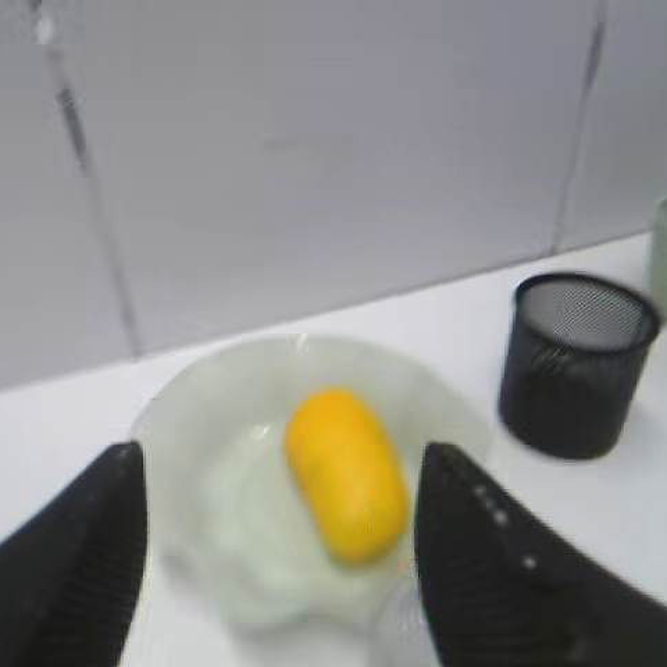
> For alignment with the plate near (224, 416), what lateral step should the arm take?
left by 0.032 metres
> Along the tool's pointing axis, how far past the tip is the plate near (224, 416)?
0.304 metres
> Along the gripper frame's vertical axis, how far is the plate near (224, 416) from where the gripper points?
down by 0.156 metres
